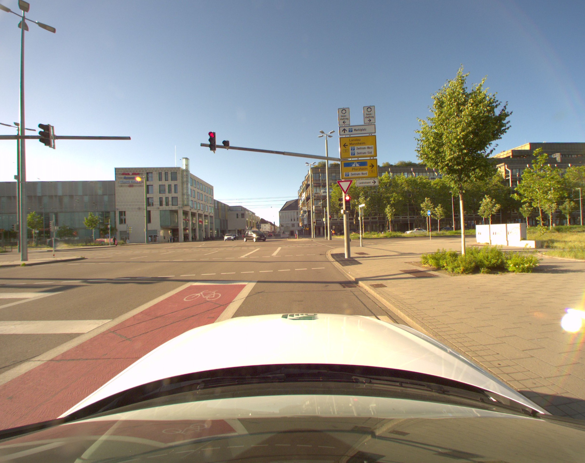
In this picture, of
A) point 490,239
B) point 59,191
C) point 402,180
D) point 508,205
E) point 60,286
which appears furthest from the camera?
point 508,205

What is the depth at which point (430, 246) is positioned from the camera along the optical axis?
51.2 ft

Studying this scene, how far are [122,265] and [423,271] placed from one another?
1323 centimetres

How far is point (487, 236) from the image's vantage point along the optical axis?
15764mm

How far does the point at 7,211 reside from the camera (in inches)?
2297

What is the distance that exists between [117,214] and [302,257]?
6961 centimetres

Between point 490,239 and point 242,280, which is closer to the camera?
point 242,280

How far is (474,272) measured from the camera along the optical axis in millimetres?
6451

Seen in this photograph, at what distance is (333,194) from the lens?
66.2 meters

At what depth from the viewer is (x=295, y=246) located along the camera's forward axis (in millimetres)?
20605

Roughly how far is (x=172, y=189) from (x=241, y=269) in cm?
6368

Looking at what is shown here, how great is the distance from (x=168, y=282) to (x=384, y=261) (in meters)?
8.16

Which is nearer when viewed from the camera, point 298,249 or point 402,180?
point 298,249

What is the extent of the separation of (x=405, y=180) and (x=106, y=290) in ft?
198

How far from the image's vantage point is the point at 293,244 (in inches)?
968

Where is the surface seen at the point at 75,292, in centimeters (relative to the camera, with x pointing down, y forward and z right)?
(161, 572, -576)

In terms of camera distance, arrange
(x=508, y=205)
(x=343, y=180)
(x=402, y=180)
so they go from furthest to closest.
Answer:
(x=508, y=205) → (x=402, y=180) → (x=343, y=180)

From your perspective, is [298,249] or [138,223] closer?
[298,249]

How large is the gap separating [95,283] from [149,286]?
2.10 meters

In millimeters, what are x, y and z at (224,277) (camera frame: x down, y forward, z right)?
(1572, 7413, -2431)

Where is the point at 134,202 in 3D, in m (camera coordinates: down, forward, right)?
(-7.68, 60.87, -45.05)

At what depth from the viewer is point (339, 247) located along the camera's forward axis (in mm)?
19273

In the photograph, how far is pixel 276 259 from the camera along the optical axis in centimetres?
1183
